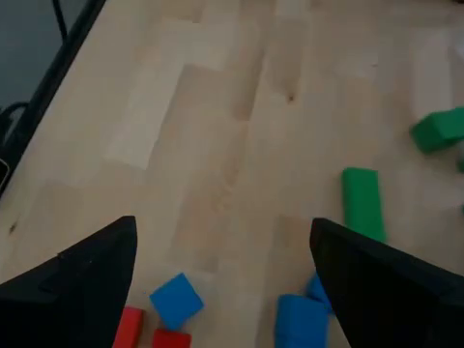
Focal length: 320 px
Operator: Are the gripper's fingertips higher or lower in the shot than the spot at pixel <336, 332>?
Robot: higher
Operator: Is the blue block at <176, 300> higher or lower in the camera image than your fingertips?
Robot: lower
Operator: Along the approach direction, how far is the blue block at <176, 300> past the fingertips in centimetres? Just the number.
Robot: 8.8
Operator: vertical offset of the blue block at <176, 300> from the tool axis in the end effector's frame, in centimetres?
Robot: down by 11.2
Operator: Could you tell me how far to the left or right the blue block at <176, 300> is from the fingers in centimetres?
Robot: left by 2.4
